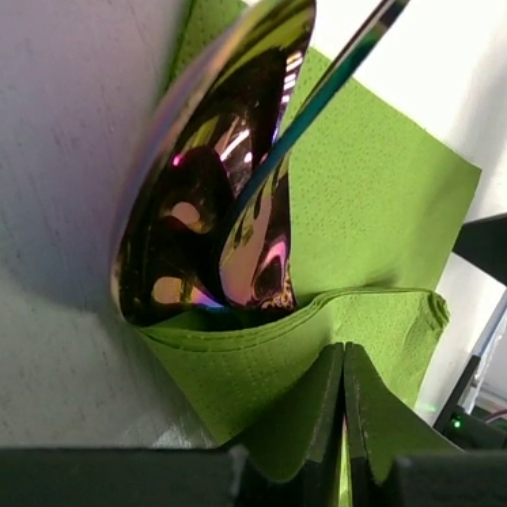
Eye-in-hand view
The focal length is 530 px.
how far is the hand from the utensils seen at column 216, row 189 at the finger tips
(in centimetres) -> 7.2 cm.
